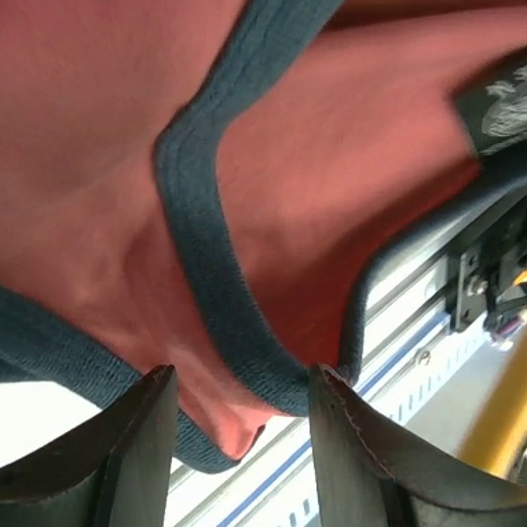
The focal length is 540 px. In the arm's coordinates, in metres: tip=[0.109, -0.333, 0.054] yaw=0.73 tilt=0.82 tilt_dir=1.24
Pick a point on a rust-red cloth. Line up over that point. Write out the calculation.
Rust-red cloth: at (37, 139)
Spot straight below the gripper: (202, 349)
Gap right in the picture ≈ -0.037 m
Gap up in the picture ≈ 0.067 m
Picture right, in the arm's axes = (cos(yaw), sin(yaw)) = (cos(0.73), sin(0.73)) = (0.745, 0.667)
Picture up, in the arm's axes = (-sin(yaw), cos(yaw)) = (-0.667, 0.745)
Move = gap right × picture right + gap up × picture up = -0.037 × (0.745, 0.667) + 0.067 × (-0.667, 0.745) = (-0.072, 0.025) m
New position = tip + move = (0.109, -0.333) + (-0.072, 0.025) = (0.037, -0.308) m
Length of the move = √((-0.072)² + 0.025²) = 0.076 m
Lined up before moving (within 0.02 m)? 0.076 ≥ 0.02, so no
